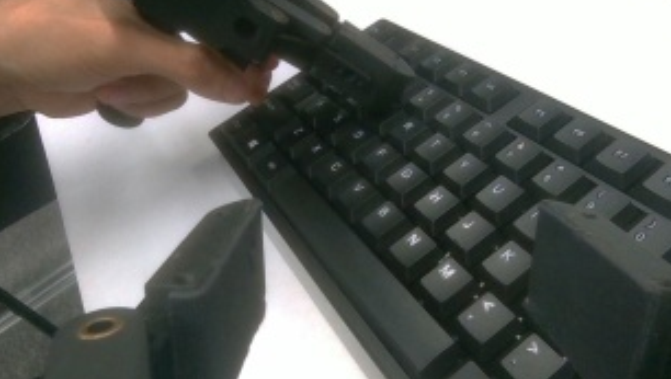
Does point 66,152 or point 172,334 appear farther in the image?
point 66,152

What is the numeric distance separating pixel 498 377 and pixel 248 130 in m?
0.177

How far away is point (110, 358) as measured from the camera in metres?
0.060

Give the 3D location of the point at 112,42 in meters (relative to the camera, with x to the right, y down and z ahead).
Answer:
(-0.096, -0.063, 0.210)

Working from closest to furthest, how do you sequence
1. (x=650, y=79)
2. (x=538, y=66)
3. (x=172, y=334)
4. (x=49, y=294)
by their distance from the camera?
(x=172, y=334)
(x=650, y=79)
(x=538, y=66)
(x=49, y=294)

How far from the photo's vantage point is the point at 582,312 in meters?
0.079

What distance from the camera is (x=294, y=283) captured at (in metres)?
0.204

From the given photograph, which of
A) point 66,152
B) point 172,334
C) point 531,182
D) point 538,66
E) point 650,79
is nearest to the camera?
point 172,334

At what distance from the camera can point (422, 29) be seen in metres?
0.311

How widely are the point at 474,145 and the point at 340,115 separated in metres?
0.073

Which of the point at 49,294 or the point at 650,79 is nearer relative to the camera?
the point at 650,79

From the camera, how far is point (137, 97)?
243 millimetres

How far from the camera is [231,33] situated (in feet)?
0.619

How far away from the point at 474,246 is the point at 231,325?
10.7 centimetres

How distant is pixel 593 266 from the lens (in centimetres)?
7.6

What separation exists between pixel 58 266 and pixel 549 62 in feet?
4.401

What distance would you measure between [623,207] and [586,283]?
9.4cm

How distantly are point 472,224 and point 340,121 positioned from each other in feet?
0.306

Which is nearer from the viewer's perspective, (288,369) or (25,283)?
(288,369)

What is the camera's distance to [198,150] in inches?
11.52

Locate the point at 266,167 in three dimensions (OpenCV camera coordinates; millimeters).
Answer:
(-33, -11, 234)

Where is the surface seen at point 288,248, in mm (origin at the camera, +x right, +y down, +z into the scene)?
(-21, 27, 219)

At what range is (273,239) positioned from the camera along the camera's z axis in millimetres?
225
